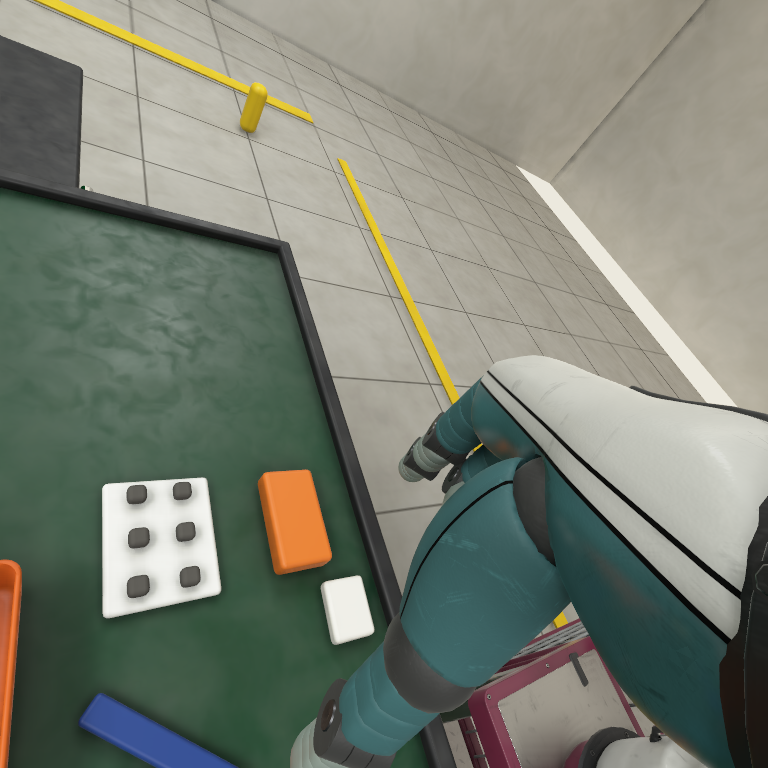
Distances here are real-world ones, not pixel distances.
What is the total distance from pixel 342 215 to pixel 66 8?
1871 millimetres

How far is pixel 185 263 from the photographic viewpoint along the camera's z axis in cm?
55.9

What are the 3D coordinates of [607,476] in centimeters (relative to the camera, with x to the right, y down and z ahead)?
(3.3, 1.4, 6.8)

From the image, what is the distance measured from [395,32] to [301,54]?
3.309 feet

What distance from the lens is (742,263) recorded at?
4.88m

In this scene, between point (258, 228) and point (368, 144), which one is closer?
point (258, 228)

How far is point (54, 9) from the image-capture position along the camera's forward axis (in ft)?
8.14

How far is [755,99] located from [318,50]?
464.7 centimetres

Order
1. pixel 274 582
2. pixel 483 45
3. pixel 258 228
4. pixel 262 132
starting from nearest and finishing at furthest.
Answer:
pixel 274 582
pixel 258 228
pixel 262 132
pixel 483 45

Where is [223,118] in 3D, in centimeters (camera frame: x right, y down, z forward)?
(-97.2, -160.8, 275.1)

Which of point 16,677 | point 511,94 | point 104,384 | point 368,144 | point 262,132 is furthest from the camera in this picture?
point 511,94

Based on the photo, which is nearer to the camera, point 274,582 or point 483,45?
point 274,582

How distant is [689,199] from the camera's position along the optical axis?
5.32 meters

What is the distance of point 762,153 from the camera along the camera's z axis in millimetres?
4792

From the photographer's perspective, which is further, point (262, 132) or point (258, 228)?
point (262, 132)

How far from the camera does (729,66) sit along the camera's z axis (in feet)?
16.65

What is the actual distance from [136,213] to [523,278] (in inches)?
142.70

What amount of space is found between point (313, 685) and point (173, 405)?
10.74 inches

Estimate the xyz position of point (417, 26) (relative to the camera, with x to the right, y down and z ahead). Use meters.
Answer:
(0.337, -3.594, 4.567)

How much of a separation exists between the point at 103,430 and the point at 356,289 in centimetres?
207.1

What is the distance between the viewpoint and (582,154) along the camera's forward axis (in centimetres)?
645.3

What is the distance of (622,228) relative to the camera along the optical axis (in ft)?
19.48

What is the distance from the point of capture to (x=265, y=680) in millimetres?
340
